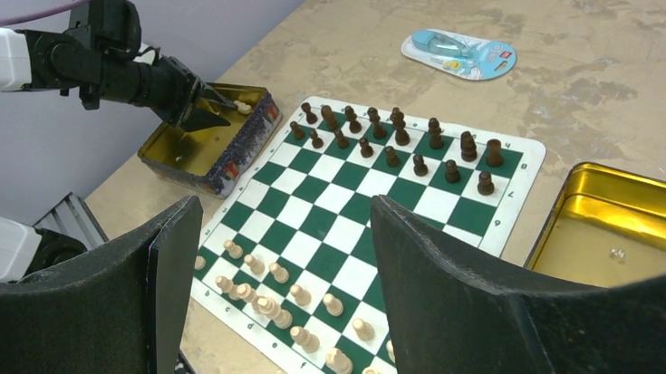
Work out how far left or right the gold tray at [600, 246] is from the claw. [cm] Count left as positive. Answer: -27.0
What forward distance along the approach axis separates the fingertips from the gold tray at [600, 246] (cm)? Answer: 7.1
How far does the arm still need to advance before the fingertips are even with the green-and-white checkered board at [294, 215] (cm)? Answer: 17.2
